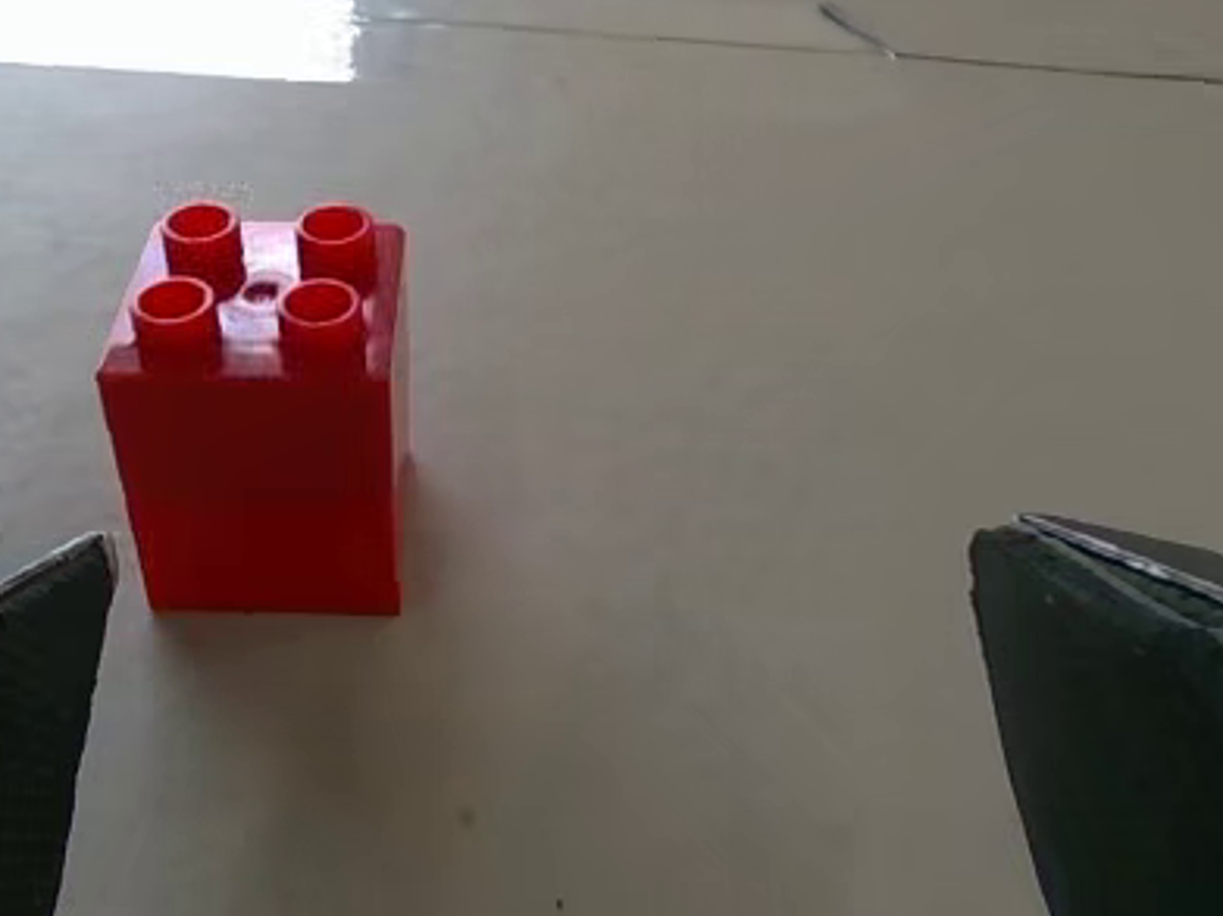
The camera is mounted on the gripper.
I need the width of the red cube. I'd estimate 3.3cm.
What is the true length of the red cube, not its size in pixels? Around 4.7cm long.
